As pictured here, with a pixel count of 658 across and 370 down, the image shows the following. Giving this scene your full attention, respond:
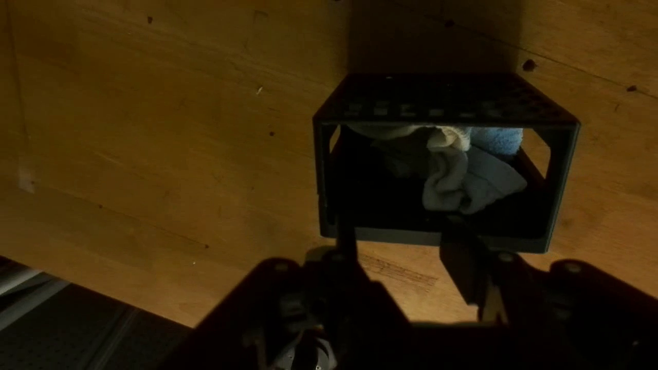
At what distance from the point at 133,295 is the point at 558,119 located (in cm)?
53.4

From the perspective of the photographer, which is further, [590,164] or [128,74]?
[128,74]

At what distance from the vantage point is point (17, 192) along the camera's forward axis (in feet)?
1.537

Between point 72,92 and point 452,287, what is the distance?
44.5cm

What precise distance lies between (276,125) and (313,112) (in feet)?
0.127

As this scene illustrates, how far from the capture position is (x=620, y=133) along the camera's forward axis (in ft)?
0.997

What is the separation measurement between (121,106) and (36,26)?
102mm

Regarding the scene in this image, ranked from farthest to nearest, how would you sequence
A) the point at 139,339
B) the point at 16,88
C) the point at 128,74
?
the point at 139,339 > the point at 16,88 > the point at 128,74

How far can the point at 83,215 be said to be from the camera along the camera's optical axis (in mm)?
464

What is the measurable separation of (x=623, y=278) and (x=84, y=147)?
0.570 metres

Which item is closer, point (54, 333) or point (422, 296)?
point (422, 296)

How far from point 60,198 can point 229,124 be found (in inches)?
10.10

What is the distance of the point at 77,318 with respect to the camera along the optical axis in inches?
38.90

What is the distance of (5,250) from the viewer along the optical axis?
0.523 meters

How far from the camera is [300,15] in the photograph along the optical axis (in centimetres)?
31.0

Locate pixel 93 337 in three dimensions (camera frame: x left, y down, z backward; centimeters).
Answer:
(60.6, 38.3, -96.4)

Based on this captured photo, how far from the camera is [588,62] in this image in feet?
0.936

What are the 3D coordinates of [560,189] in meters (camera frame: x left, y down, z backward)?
(-0.120, 0.001, -0.197)

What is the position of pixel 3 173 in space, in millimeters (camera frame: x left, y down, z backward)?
(397, -17, -459)

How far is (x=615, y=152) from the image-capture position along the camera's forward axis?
0.311m

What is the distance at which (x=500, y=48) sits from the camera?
292mm

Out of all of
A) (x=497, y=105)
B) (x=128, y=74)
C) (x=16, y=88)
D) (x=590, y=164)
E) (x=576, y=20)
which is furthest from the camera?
(x=16, y=88)

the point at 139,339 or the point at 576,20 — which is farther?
the point at 139,339
